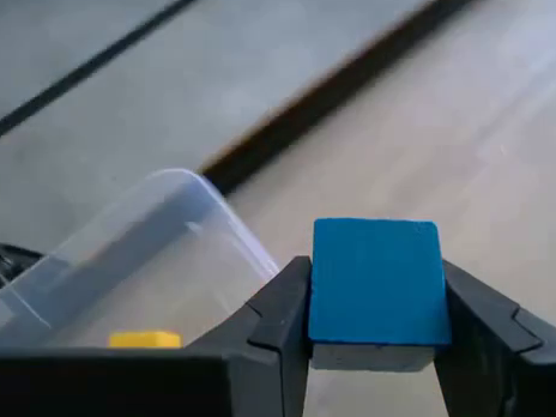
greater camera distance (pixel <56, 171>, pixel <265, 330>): pixel <56, 171>
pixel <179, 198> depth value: 9 inches
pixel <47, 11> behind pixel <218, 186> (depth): 56 inches
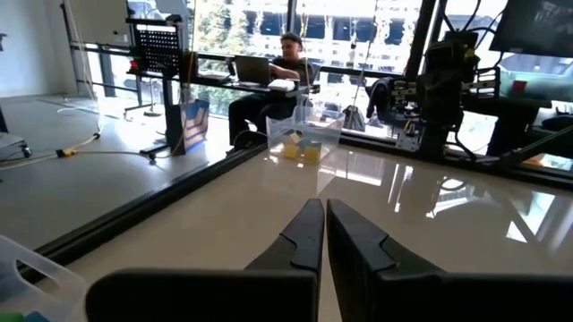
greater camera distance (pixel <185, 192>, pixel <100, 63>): pixel <100, 63>
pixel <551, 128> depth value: 34 inches
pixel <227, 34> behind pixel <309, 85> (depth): 39 inches
